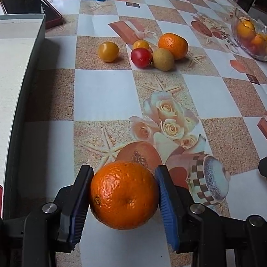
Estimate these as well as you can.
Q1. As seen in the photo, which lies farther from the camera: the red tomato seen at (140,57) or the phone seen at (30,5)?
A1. Probably the phone.

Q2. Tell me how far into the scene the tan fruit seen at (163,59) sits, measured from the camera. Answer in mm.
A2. Roughly 212 millimeters.

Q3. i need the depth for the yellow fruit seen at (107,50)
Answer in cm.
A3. I'd say 20.8 centimeters.

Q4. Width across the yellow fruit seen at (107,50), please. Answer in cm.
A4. I'd say 2.4 centimeters.

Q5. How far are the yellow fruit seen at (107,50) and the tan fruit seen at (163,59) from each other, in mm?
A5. approx 61 millimeters

